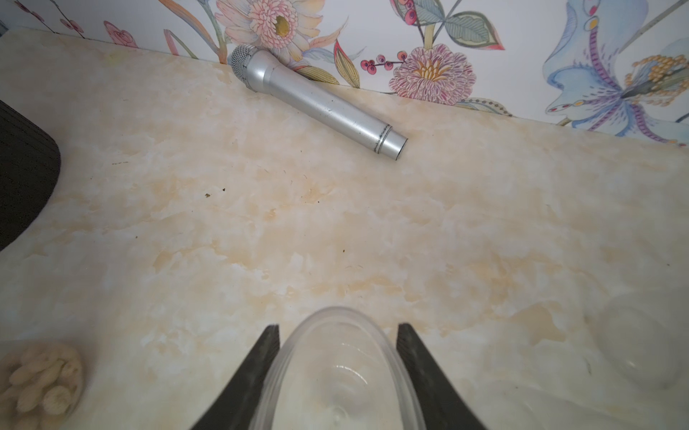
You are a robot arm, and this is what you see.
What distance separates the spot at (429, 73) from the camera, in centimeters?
Approximately 27.1 centimeters.

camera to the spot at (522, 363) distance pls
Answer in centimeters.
Around 19.3 centimeters.

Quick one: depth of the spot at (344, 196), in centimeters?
Somewhere near 25.8 centimeters.

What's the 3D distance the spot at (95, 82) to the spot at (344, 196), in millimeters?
Best guess: 396 millimeters.

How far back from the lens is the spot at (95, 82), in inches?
It's 13.6 inches away.

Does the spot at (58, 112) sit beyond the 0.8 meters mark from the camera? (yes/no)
no

